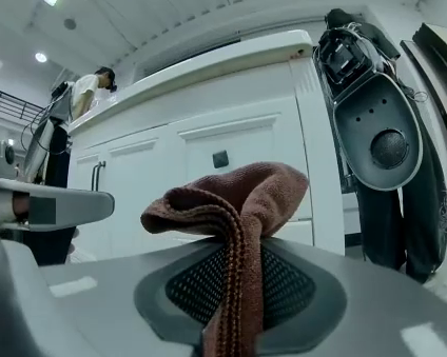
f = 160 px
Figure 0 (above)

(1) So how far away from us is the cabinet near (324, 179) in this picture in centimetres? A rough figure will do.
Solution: About 23cm.
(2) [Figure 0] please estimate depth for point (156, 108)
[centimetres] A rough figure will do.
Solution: About 40cm.
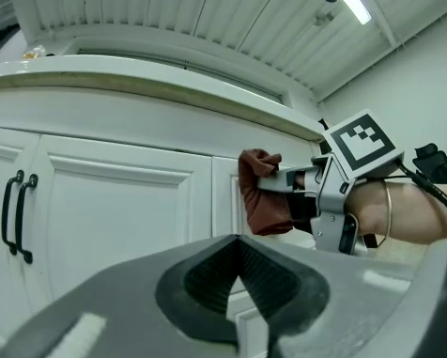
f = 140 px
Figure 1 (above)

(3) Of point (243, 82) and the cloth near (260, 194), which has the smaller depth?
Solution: The cloth near (260, 194).
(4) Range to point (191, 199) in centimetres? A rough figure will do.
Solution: About 21cm.
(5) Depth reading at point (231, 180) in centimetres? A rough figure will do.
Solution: About 24cm.
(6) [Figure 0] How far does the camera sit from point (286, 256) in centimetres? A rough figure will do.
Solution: About 8cm.
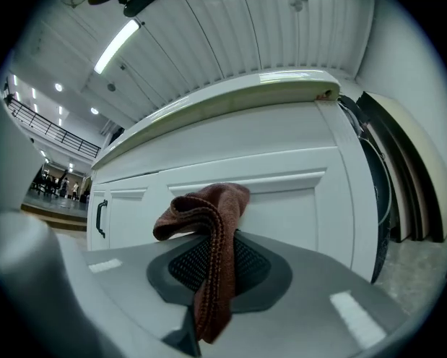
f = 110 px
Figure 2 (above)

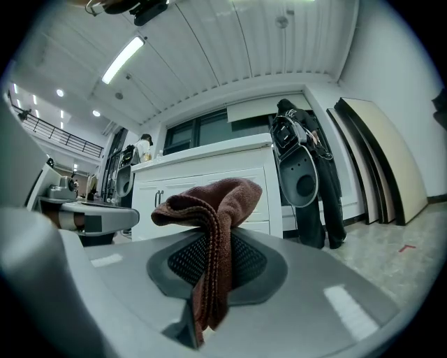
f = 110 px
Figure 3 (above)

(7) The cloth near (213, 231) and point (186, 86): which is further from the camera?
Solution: Point (186, 86).
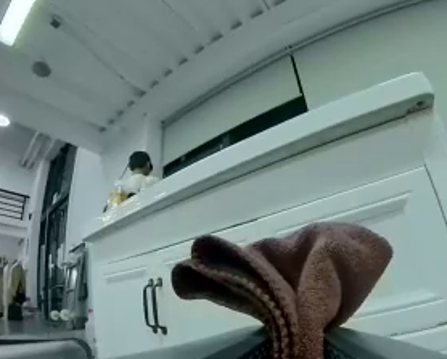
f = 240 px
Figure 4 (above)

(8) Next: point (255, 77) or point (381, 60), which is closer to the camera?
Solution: Point (381, 60).
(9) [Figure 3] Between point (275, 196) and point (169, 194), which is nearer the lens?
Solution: Point (275, 196).
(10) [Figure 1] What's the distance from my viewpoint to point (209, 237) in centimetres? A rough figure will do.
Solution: About 21cm.
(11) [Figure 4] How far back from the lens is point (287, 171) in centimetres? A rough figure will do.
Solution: About 42cm.
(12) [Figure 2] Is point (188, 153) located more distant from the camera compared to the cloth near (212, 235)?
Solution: Yep.
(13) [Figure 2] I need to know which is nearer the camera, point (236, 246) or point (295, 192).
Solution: Point (236, 246).
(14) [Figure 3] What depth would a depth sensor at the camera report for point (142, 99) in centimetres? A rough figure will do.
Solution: About 195cm.
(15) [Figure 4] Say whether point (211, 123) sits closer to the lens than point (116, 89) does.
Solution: Yep.
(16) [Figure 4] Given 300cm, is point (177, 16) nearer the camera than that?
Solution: Yep.
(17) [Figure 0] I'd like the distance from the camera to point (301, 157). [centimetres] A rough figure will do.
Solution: About 25cm.
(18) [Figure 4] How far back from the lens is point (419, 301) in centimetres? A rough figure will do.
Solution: About 22cm.
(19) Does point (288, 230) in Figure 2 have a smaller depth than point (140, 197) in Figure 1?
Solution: Yep.
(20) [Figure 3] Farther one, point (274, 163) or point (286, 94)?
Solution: Point (286, 94).
